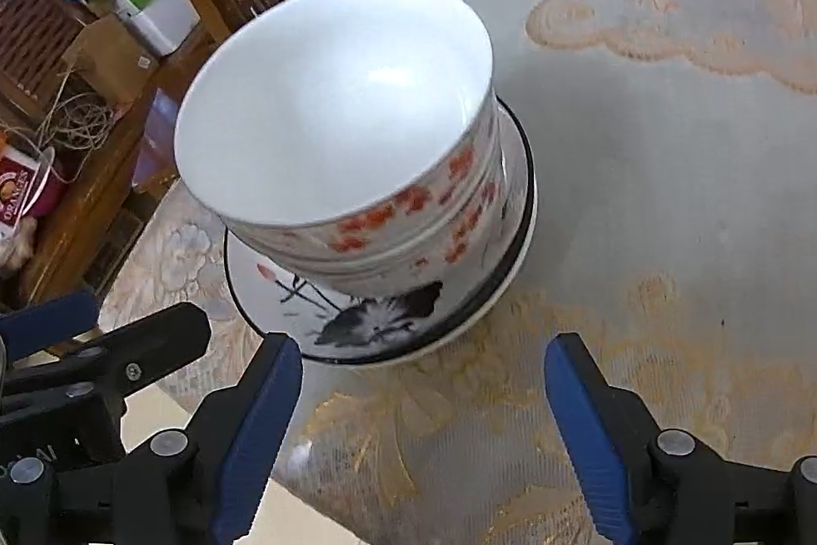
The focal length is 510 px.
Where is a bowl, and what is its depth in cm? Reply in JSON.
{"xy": [328, 130], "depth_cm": 20.7}
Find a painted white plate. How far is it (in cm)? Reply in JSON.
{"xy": [337, 329], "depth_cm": 25.7}
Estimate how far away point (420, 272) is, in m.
0.208
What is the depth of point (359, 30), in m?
0.218
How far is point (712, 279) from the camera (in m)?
0.229
